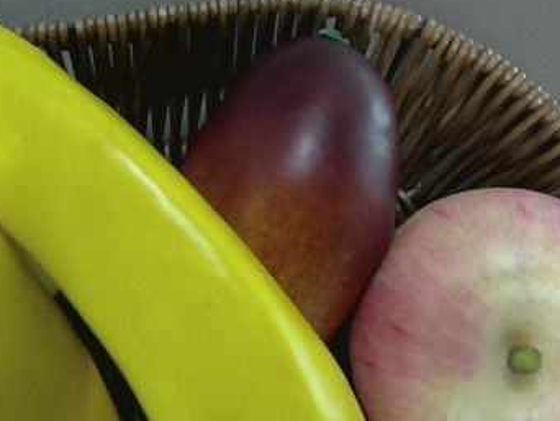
> I want to know how far the spot at pixel x=194, y=390 is from the camera.
approx. 0.116 m
> Which is nearer in depth, the spot at pixel x=329, y=266 or the spot at pixel x=423, y=192?
the spot at pixel x=329, y=266
> Give me the range from the camera to the spot at pixel x=215, y=41.
approx. 0.230 m
> Who is nearer to the camera, the spot at pixel x=380, y=207 or the spot at pixel x=254, y=284?
the spot at pixel x=254, y=284
> What's the distance from my viewpoint to the spot at pixel x=420, y=371?
approx. 0.194 m
> Measure the straight-line distance from the spot at pixel x=329, y=266 to the spot at pixel x=423, y=192.
approx. 0.082 m
> Straight-line distance, the spot at pixel x=254, y=284 to the spot at pixel x=215, y=41?
approx. 0.131 m
